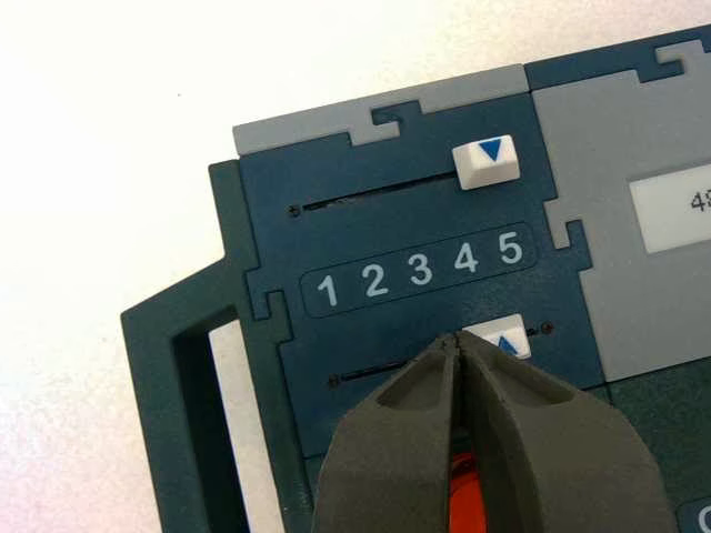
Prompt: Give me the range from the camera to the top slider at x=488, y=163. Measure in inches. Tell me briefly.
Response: Seen from the camera, the top slider at x=488, y=163 lies at a depth of 5.7 inches.

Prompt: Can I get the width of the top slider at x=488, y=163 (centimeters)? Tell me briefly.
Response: A gripper closing on the top slider at x=488, y=163 needs an opening of about 1.9 centimeters.

